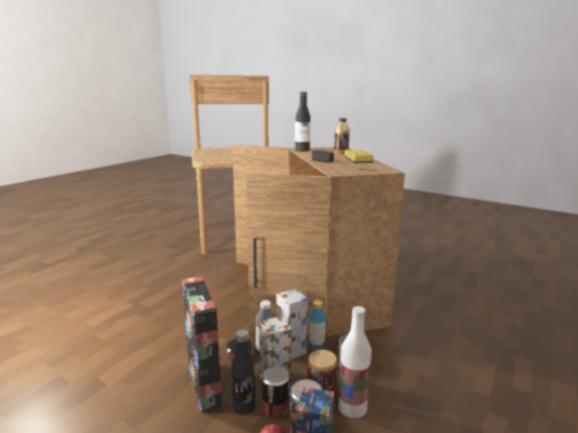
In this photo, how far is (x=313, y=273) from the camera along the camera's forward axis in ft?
4.51

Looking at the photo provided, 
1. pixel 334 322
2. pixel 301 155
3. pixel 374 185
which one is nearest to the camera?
pixel 374 185

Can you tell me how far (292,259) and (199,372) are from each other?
0.45m

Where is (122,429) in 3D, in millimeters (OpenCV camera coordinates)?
(-417, 536, 1086)

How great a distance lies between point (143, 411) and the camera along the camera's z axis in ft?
3.75

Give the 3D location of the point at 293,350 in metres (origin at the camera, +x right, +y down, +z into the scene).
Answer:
(0.013, 0.422, 1.337)

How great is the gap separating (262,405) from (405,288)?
0.88 metres

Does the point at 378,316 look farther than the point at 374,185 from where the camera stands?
Yes

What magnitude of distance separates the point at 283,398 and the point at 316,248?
0.45 meters

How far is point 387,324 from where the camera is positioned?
4.946 feet

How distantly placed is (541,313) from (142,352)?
1.46 metres

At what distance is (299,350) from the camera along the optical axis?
1.35m

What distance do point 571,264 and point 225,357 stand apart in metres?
1.72

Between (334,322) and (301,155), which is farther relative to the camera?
(301,155)

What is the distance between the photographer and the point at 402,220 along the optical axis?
2.62 meters

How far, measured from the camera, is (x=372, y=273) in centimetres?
142.4

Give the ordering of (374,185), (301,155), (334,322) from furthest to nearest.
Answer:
(301,155), (334,322), (374,185)

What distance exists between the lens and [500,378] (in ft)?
4.11

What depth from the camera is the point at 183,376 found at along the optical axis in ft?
4.16

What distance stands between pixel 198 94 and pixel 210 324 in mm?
1525

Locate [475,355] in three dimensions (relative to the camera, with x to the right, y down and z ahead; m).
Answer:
(0.603, 0.451, 1.356)

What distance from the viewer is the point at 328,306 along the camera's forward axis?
1.42m
